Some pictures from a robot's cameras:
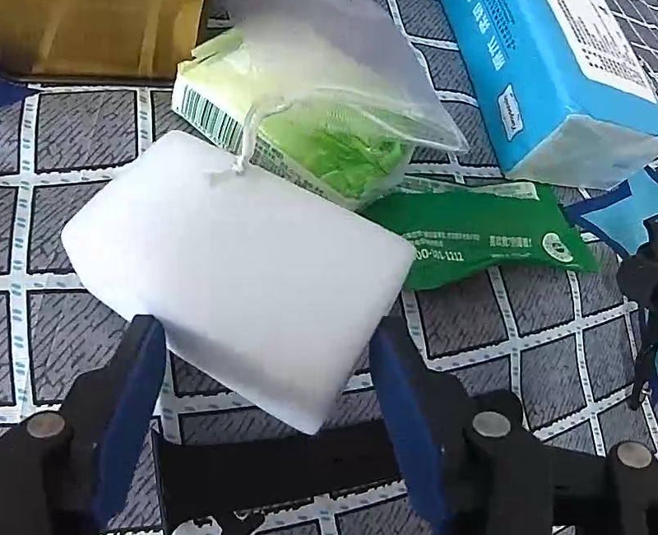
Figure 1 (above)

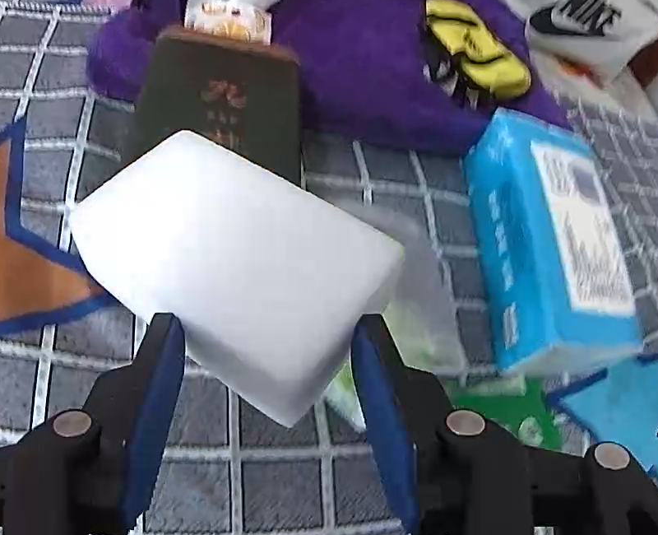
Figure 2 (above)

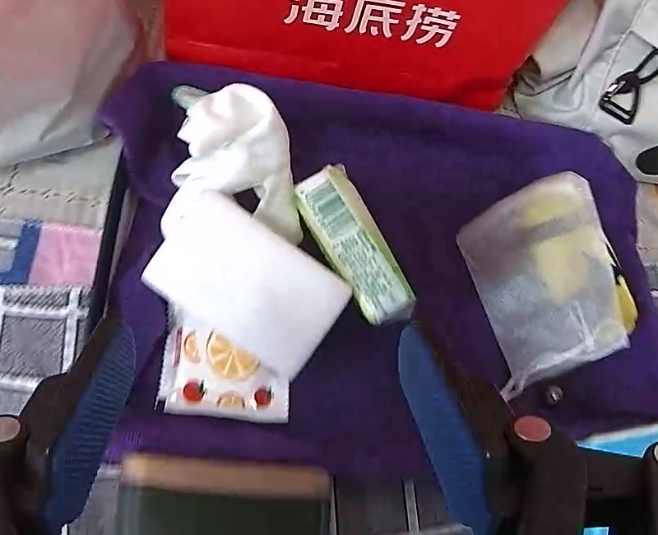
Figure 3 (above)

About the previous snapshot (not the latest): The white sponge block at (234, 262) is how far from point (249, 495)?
approx. 13.3cm
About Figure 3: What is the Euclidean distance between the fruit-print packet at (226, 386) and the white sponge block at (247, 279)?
approx. 5.9cm
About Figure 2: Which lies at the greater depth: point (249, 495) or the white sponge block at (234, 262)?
point (249, 495)
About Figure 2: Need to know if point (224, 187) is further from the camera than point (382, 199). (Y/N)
N
